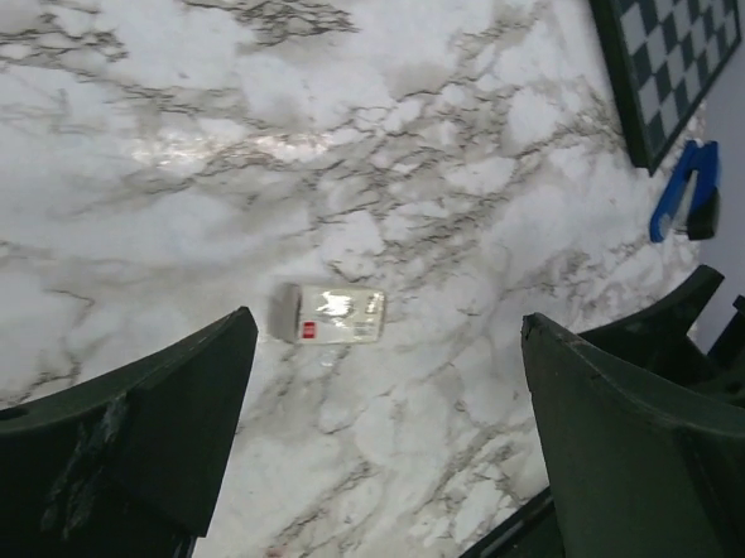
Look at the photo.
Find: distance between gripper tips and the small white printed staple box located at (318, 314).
0.116 m.

